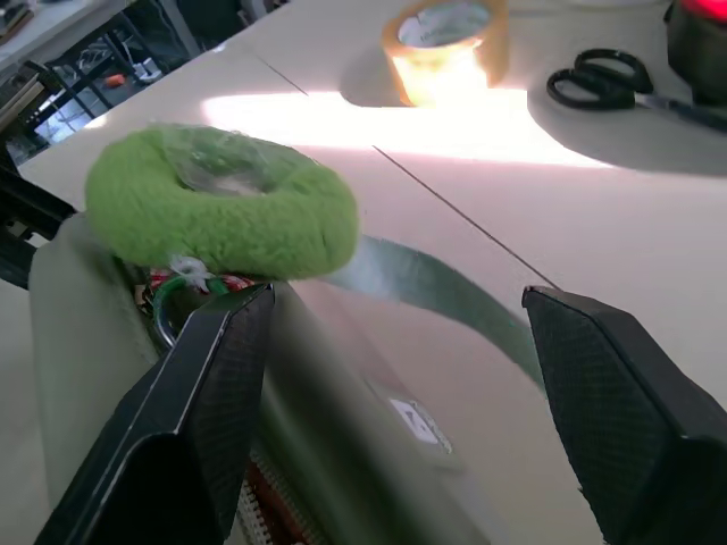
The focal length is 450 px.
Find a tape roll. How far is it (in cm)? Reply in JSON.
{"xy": [445, 48], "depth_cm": 34.3}
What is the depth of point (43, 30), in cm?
107.9
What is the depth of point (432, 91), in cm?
37.0
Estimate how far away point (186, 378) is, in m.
0.063
